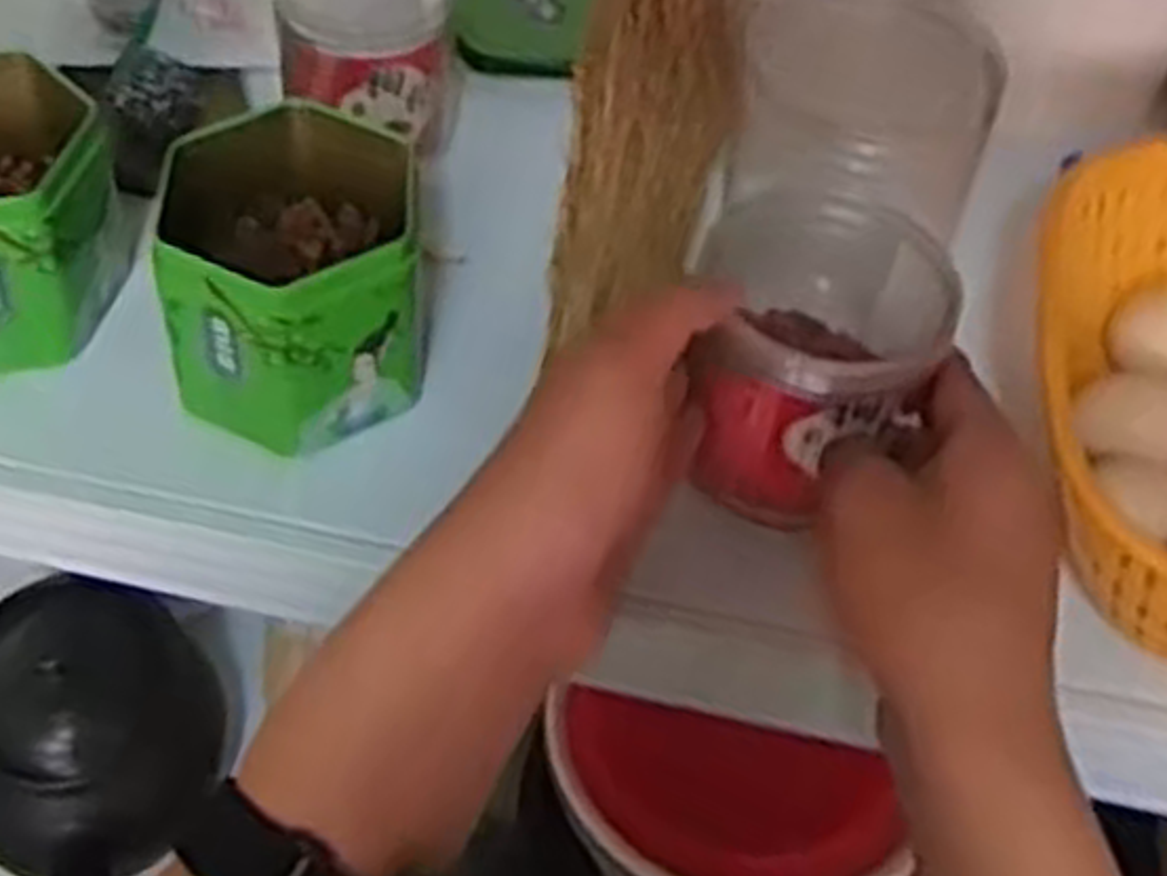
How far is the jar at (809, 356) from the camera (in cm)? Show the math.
Endpoints: (792, 186), (792, 528)
Physical span ≈ 11.8 cm
Span in the image = 528 - 186 = 342 px
Focal length ≈ 1550 px
Depth = focal length * physical span / span in the image = 1550 * 11.8 / 342 = 53.5 cm
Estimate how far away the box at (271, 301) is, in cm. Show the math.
Endpoints: (287, 101), (287, 458)
Physical span ≈ 13.8 cm
Span in the image = 458 - 101 = 357 px
Depth = focal length * physical span / span in the image = 1550 * 13.8 / 357 = 59.9 cm
